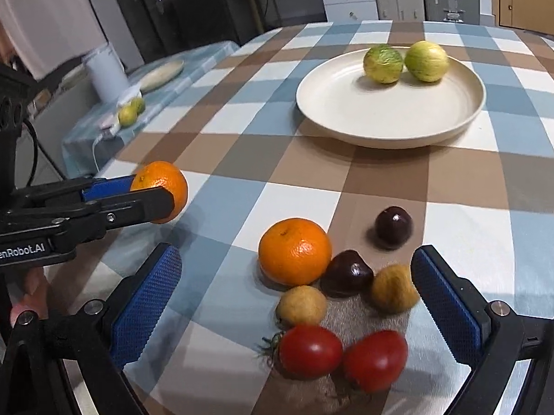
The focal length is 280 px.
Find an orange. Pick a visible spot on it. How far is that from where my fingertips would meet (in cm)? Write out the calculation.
Where the fingertips would meet: pixel (297, 248), depth ≈ 12.9 cm
Orange: pixel (296, 247), depth ≈ 14.8 cm
Forward = object depth - fingertip depth = 14.8 - 12.9 = 1.9 cm
Right of the fingertips ≈ -0.1 cm
Down from the fingertips ≈ 0.5 cm
Distance = √(forward² + right² + down²) = √(1.9² + (-0.1)² + 0.5²) = 2.0 cm
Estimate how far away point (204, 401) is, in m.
0.12
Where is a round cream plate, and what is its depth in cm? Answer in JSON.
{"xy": [406, 115], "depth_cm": 26.0}
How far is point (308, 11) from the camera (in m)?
2.08
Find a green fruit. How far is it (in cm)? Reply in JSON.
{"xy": [383, 60], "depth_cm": 27.6}
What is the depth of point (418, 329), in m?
0.13
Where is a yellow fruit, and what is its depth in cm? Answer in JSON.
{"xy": [304, 303], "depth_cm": 13.6}
